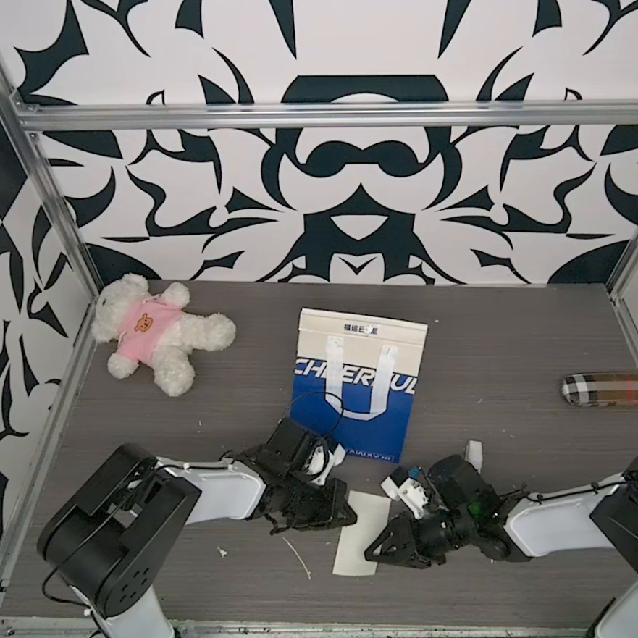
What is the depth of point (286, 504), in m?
0.786
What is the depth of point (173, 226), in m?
1.143
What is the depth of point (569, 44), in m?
0.878
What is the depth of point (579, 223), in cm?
114.7
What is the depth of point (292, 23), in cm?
84.5
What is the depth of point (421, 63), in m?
0.898
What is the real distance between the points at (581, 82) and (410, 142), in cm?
29.7
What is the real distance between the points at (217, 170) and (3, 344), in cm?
49.0
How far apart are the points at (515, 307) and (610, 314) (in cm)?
20.0
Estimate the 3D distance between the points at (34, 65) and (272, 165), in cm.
41.2
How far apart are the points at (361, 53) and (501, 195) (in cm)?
40.0
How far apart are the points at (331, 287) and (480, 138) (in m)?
0.448
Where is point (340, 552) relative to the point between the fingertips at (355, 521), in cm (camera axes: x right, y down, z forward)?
-2.5, 4.0, -3.1
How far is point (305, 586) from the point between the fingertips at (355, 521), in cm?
12.7
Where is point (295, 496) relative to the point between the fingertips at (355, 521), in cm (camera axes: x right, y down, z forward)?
-9.1, -6.8, -10.1
